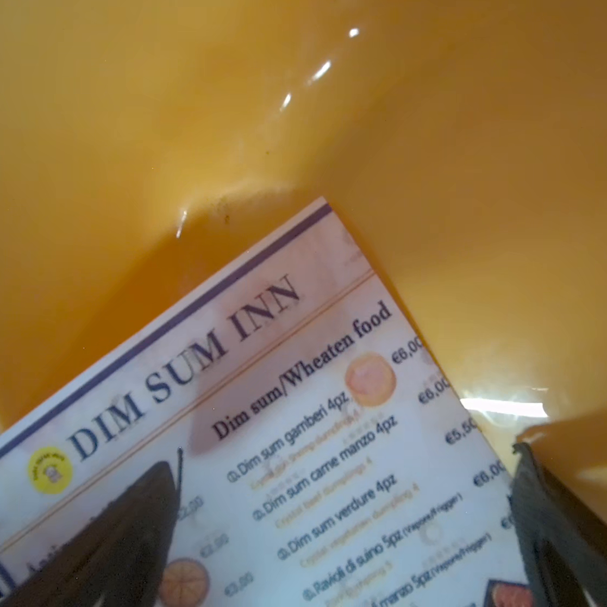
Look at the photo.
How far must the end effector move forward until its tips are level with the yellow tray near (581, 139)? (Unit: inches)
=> To be level with the yellow tray near (581, 139), the gripper must still advance 0.4 inches.
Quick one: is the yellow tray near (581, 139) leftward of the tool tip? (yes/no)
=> no
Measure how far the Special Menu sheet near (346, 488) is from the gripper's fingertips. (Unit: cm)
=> Straight-line range from the fingertips to the Special Menu sheet near (346, 488): 0.4 centimeters.
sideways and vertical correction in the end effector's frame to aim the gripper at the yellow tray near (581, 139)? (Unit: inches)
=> To line the gripper up with the yellow tray near (581, 139) in its own frame, it should move 1.8 inches to the right and 3.1 inches up.
